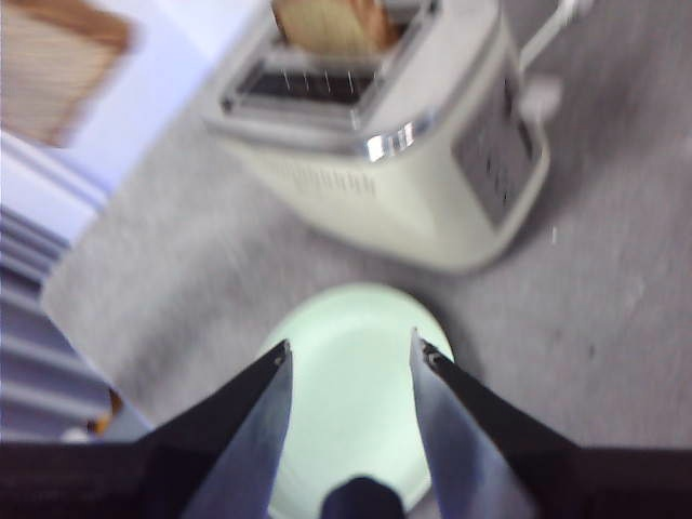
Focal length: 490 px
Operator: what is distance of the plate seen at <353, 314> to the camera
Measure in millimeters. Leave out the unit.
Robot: 457
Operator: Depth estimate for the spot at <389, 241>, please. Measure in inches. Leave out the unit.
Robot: 16.8
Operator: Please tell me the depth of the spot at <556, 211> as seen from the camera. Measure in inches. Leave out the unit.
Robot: 16.1
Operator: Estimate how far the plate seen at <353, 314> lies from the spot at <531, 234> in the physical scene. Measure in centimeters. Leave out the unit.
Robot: 17.3
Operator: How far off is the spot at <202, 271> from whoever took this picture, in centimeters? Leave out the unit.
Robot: 60.9
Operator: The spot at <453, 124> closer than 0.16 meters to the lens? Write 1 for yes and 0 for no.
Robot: 0
